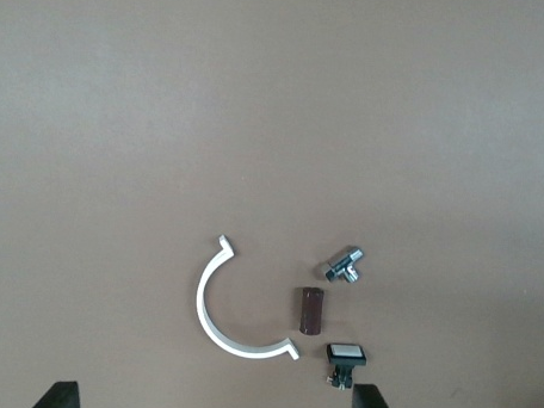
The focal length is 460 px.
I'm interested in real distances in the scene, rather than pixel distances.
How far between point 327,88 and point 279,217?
7.09 inches

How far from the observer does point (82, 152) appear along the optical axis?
0.611 metres

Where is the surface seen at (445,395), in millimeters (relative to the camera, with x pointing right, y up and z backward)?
(256, -283, -676)

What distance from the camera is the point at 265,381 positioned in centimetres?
66.0

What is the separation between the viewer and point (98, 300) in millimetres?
634

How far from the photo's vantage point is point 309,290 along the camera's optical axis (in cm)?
63.3

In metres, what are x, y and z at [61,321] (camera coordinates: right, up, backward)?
(-0.302, -0.168, -0.635)

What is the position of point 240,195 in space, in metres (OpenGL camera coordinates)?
(-0.043, 0.011, -0.629)

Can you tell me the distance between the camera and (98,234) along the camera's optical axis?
0.624m

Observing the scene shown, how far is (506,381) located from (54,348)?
0.663m

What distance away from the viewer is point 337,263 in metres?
0.628

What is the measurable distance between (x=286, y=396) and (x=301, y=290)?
16.3 cm

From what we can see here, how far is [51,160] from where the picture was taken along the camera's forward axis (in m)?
0.610

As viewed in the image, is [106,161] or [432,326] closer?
[106,161]

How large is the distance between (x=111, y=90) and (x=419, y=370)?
22.90 inches

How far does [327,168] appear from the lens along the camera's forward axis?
0.631 metres

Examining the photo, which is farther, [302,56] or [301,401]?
[301,401]

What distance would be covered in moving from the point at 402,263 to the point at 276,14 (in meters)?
0.371

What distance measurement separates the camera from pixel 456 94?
2.064ft

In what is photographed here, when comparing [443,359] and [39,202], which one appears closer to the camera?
[39,202]

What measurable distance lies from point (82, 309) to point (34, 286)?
0.248ft
